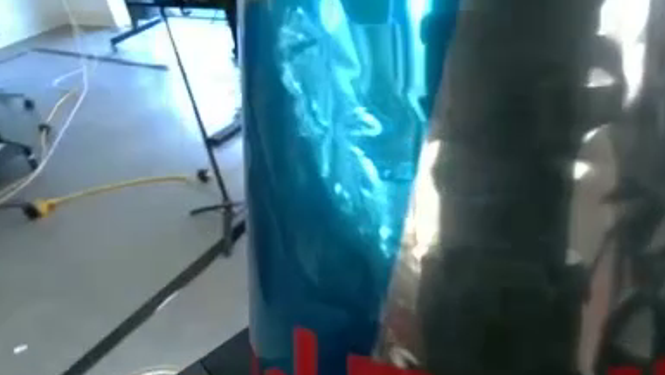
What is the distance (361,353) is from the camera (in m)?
0.057

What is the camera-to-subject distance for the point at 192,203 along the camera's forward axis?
263.0 centimetres

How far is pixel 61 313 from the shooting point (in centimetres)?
213.2

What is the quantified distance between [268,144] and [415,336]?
2.6 cm

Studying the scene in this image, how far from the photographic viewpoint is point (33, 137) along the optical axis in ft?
11.498

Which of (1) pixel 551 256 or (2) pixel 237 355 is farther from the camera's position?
(2) pixel 237 355

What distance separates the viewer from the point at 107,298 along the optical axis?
7.107 feet

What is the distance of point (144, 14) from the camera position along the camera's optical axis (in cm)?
484.4

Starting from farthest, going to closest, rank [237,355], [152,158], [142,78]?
1. [142,78]
2. [152,158]
3. [237,355]

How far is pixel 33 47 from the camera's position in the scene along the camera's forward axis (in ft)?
16.032

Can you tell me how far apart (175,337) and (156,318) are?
13.7 centimetres

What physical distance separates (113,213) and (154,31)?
2.772 m

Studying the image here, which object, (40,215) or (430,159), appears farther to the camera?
(40,215)

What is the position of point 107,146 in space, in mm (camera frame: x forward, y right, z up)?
(3283, -1262, 229)

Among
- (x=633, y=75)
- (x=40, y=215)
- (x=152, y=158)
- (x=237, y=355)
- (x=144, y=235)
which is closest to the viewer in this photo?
(x=633, y=75)

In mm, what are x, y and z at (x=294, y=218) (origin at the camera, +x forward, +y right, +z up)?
(61, -4, -3)

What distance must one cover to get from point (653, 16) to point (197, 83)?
3.853 metres

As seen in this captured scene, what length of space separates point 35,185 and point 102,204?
0.532 metres

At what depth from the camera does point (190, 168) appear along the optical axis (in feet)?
9.563

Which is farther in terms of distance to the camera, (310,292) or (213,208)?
(213,208)

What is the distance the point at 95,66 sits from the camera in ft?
14.777

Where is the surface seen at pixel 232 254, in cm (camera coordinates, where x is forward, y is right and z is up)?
(225.8, -39.4, -27.1)

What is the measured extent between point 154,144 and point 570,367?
332.6 centimetres
